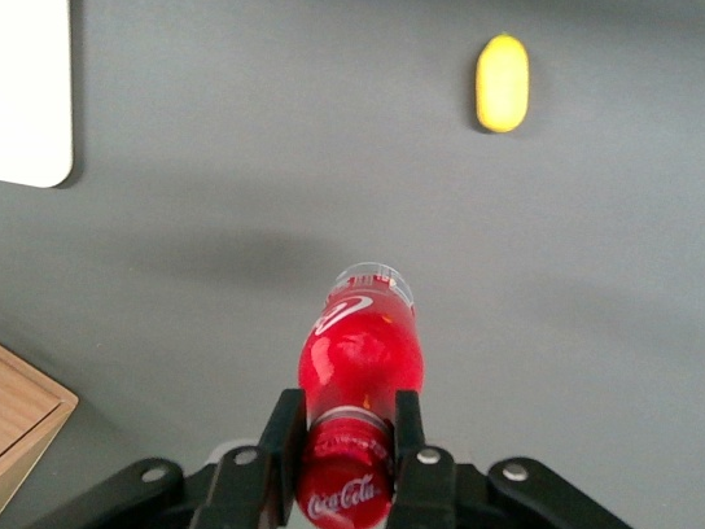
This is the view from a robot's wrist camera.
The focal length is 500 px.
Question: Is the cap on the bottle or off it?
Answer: On the bottle

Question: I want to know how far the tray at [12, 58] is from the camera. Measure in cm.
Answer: 51.0 cm

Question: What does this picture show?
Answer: A black gripper is around a red Coca-Cola bottle above a grey surface, with a yellow oval object, part of a white object with a rounded corner and part of a wooden object nearby.

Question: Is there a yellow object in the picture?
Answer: Yes, there is.

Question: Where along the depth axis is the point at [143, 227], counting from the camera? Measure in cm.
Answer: 56.0 cm

